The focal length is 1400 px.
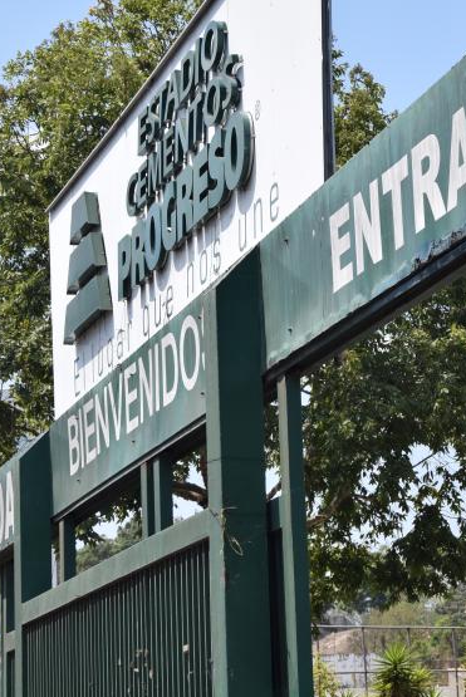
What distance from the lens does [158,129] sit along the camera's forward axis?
1047cm

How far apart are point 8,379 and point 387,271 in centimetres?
1941

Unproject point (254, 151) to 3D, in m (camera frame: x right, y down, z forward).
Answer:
(0.13, -1.22, 8.71)

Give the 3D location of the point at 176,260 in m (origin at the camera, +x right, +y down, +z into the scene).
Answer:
(-0.40, -0.63, 9.99)

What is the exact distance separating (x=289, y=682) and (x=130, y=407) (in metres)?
3.18

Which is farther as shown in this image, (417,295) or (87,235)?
(87,235)

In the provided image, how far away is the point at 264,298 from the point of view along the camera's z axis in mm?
8015

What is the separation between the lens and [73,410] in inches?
453

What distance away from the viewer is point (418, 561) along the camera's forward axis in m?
22.6

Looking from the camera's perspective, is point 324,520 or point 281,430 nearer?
point 281,430

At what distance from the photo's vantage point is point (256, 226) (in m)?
8.62

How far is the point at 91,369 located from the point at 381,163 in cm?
552

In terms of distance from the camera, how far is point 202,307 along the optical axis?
325 inches

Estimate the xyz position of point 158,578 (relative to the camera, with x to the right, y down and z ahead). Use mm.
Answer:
(-465, 1441, 8722)

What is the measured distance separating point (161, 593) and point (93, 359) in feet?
11.9

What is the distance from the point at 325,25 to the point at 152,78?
3.01m

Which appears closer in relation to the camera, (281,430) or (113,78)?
(281,430)

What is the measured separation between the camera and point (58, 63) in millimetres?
27919

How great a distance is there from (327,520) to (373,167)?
15979 mm

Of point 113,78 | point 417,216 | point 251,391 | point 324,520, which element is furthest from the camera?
point 113,78

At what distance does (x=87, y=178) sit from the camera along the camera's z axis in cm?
1217

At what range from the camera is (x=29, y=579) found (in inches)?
477

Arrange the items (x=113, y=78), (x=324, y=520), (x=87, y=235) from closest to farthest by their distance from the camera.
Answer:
(x=87, y=235), (x=324, y=520), (x=113, y=78)
